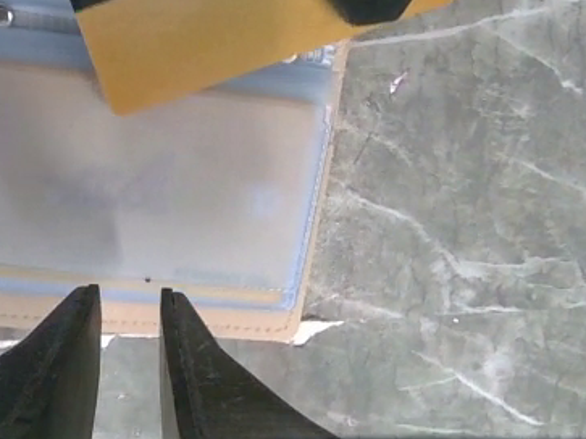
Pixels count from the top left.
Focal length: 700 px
Q: Tell me: the spot at pixel 294,12 or the spot at pixel 87,338, which is nearer the camera?
[A] the spot at pixel 294,12
[B] the spot at pixel 87,338
A: [B]
Q: What distance is the spot at pixel 431,242 from the camera at?
[A] 0.213 meters
[B] 0.406 meters
A: [A]
Q: The spot at pixel 325,317 or the spot at pixel 186,133: which one is farther away from the camera?
[A] the spot at pixel 186,133
[B] the spot at pixel 325,317
A: [B]
Q: Estimate depth: the spot at pixel 254,165.
[A] 0.390 meters
[B] 0.091 meters
[C] 0.188 meters
[D] 0.809 meters
A: [C]
Q: What distance is the spot at pixel 431,42 from the camera at?
[A] 0.097 meters
[B] 0.792 meters
[C] 0.394 meters
[D] 0.196 meters
A: [D]
Q: Any idea how far the spot at pixel 294,12 is from the spot at pixel 431,242?
[A] 0.225 meters
[B] 0.143 meters
[C] 0.354 meters
[D] 0.091 meters
A: [D]
Q: How long would a straight line from the spot at pixel 87,338 to the spot at pixel 325,317 be?
[A] 0.099 meters
[B] 0.163 meters
A: [A]
